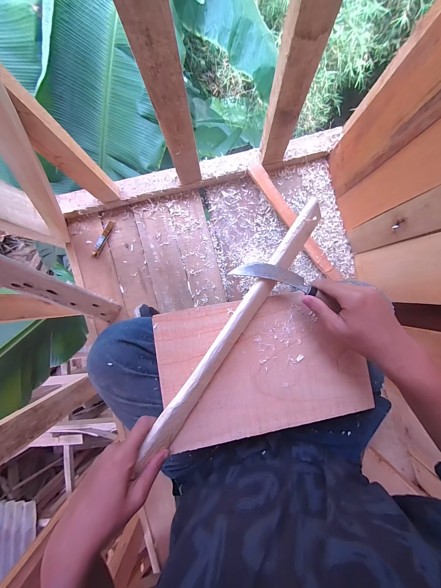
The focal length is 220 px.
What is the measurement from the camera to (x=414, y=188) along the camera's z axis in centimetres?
35.9

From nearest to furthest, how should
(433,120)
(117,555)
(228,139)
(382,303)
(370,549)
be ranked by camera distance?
(370,549) < (382,303) < (433,120) < (117,555) < (228,139)

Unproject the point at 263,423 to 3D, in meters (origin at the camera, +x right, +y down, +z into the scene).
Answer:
(0.065, 0.197, 0.336)

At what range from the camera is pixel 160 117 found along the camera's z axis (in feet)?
1.13

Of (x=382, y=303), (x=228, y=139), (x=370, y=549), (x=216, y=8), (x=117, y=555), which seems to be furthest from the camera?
(x=228, y=139)

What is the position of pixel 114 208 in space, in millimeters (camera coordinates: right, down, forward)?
(-274, -221, 572)

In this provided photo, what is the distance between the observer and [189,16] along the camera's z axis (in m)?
0.96

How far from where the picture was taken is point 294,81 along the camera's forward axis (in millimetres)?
341

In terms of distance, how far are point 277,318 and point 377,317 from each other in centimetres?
13.0

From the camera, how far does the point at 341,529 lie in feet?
0.68

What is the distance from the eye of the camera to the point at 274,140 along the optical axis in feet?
1.51

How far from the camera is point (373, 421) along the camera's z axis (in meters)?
0.42

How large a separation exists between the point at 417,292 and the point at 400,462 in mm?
499

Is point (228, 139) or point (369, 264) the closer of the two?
point (369, 264)

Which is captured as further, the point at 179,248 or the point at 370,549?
the point at 179,248

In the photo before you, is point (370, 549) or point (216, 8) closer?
point (370, 549)

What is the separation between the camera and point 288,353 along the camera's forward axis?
34.8 cm

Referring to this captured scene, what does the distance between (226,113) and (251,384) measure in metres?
2.54

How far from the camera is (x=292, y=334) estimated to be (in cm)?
35.0

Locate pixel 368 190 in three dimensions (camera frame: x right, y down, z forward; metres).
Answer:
(0.302, -0.212, 0.450)

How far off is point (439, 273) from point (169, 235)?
546 mm

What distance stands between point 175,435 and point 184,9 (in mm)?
1551

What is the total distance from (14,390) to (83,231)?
1.723ft
